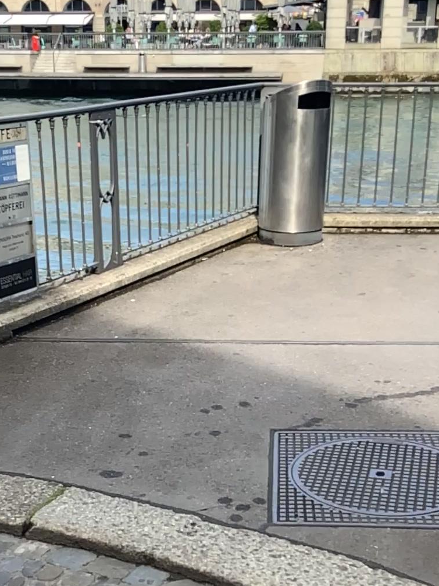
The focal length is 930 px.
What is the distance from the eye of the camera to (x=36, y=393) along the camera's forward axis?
13.8ft

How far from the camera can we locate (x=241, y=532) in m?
3.05

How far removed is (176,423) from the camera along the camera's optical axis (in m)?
3.90

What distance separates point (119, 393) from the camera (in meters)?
4.21

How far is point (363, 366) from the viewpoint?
4.44 m

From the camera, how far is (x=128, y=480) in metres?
3.43

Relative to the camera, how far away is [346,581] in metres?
2.76

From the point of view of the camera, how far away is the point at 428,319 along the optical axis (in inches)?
193

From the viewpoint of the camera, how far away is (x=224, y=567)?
2.86m

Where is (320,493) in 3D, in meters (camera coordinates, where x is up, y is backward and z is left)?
(-0.72, -3.30, -0.36)
